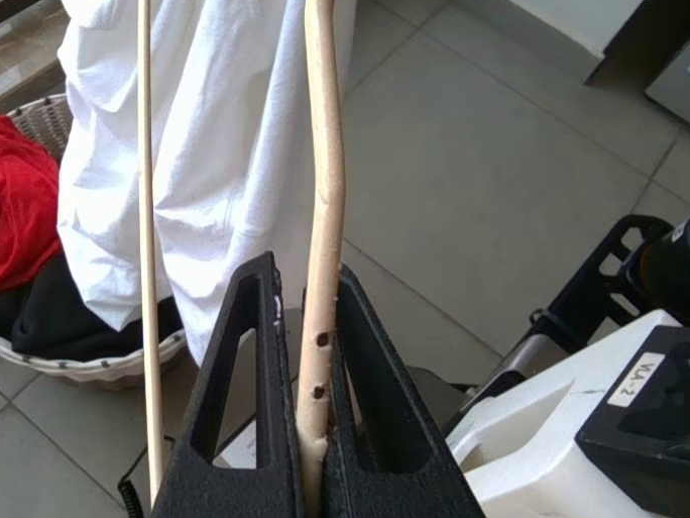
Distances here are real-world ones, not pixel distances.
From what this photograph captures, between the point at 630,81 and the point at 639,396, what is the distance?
4.923 ft

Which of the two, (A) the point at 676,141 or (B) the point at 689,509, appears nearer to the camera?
(B) the point at 689,509

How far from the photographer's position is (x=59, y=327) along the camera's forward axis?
627 mm

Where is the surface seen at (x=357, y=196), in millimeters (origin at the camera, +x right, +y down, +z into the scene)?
(17, -116, 1266)

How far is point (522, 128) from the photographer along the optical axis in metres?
1.483

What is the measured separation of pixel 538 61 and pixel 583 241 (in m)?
0.474

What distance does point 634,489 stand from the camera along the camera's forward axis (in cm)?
31.2

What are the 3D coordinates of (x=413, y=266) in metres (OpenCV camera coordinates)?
(0.116, 0.014, 1.224)

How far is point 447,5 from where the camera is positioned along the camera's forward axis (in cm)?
161.2

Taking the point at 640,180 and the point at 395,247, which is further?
the point at 640,180

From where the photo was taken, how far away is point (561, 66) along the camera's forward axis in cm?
161.4

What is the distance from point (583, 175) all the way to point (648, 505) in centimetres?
123.7

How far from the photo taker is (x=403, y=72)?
4.798 ft

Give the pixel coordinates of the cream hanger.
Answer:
(326,133)

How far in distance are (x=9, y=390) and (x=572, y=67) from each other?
1.365m

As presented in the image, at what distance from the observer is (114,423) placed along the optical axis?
3.034 ft

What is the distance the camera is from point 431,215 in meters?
1.294
